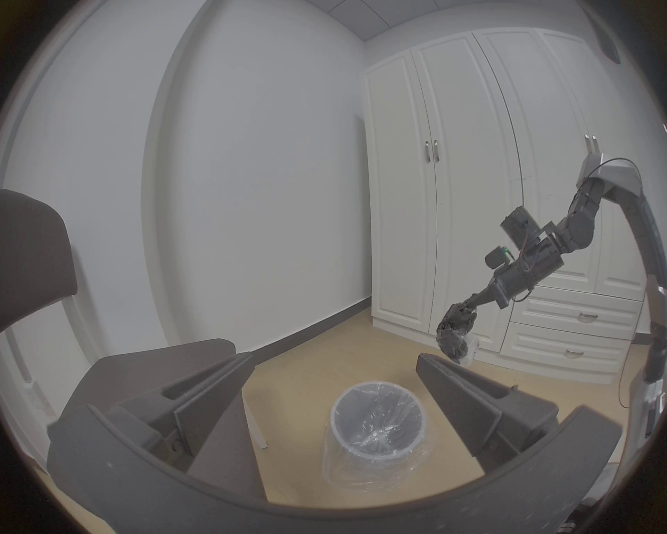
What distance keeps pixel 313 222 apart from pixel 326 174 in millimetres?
323

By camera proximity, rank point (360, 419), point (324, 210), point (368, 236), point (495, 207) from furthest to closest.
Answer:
point (368, 236) → point (324, 210) → point (495, 207) → point (360, 419)

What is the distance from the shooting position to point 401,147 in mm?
831

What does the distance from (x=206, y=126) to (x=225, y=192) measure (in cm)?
32.1

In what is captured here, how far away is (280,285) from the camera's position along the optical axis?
3.010 ft

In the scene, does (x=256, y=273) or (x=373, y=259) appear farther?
(x=373, y=259)

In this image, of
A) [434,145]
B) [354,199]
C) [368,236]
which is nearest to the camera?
[434,145]

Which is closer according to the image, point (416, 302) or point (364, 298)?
point (416, 302)

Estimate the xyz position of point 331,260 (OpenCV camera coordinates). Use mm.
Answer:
(-15, -46, 1155)

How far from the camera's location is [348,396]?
0.416 meters

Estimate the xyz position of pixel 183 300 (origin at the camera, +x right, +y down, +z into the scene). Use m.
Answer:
(-0.611, 0.134, 0.592)

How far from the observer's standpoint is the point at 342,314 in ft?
4.254

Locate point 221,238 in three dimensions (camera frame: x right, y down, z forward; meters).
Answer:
(-0.480, -0.123, 0.684)

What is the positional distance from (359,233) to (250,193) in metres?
0.819

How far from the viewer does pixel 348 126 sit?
112.3cm

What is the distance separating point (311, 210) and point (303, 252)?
244mm

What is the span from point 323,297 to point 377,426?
32.70 inches

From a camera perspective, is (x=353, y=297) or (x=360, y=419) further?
(x=353, y=297)

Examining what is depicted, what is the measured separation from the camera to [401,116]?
77.5 centimetres

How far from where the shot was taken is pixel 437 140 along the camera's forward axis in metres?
0.690

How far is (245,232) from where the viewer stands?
0.757 m

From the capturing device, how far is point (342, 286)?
126.3 cm

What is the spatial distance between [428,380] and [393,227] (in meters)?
0.993
